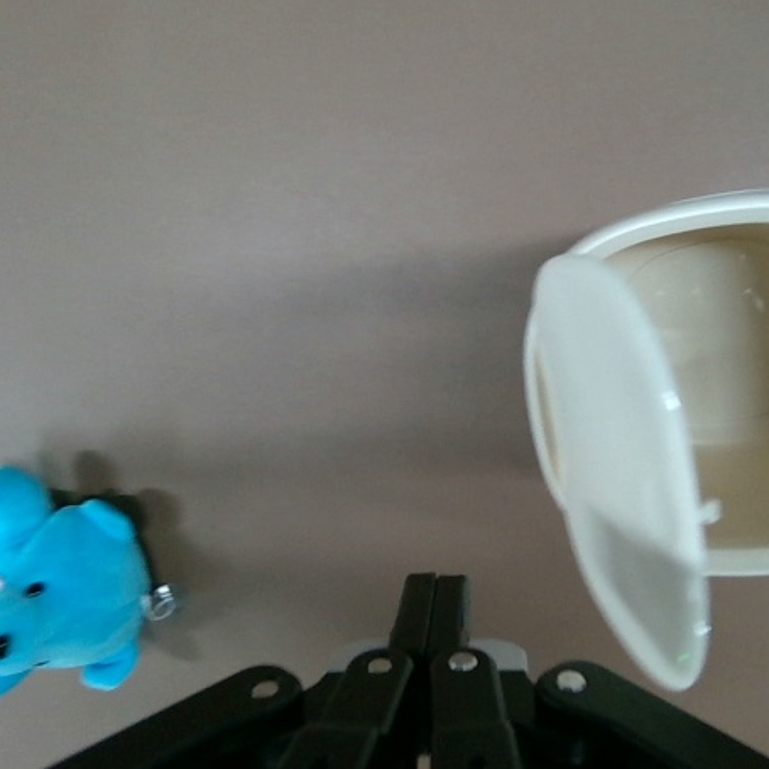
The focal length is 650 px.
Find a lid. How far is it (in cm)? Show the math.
Location: (605, 411)
Edge pixels: (567, 256), (675, 689)
Size in the image = sqrt((675 - 567)^2 + (689 - 256)^2) = 446 px
Actual size ≈ 13.3 cm
Distance = focal length * actual size / size in the image = 650 * 13.3 / 446 = 19.4 cm
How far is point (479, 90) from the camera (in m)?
0.357
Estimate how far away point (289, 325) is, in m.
0.431
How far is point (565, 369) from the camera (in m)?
0.222
